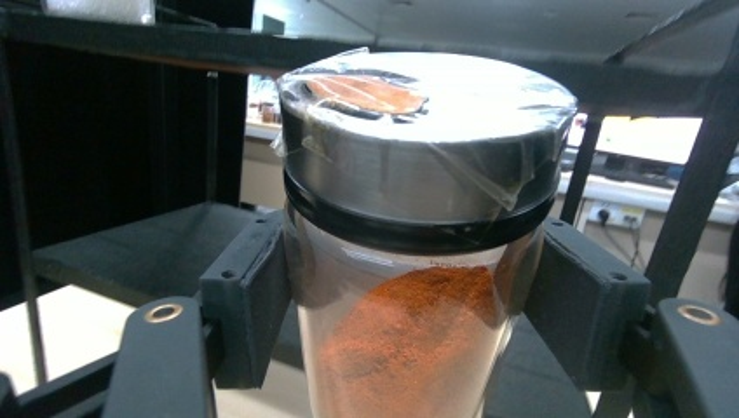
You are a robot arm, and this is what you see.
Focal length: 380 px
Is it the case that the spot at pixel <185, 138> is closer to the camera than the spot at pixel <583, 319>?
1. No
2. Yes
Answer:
1
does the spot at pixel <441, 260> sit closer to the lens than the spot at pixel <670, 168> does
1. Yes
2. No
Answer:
1
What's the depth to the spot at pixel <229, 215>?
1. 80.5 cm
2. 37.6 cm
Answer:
2
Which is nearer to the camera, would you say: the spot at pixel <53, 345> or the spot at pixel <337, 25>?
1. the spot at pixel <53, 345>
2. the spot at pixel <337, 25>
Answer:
1
